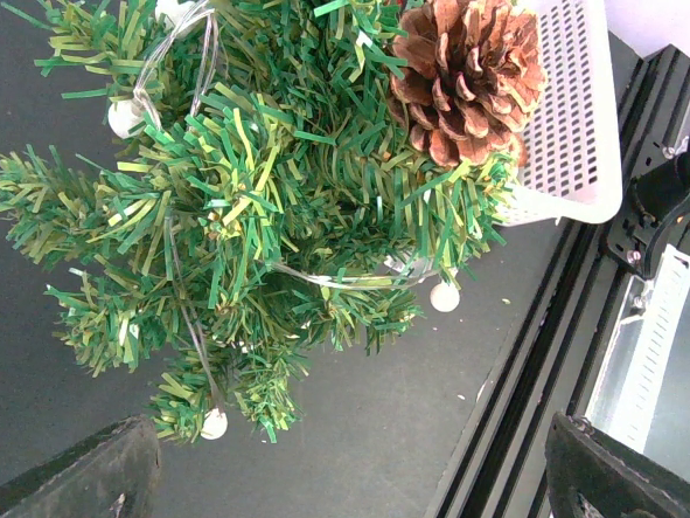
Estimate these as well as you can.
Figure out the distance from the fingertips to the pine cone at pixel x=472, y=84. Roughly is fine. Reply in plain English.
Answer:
I estimate 9 centimetres.
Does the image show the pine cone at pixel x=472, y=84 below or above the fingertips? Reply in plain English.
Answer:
In the image, the pine cone at pixel x=472, y=84 is above the fingertips.
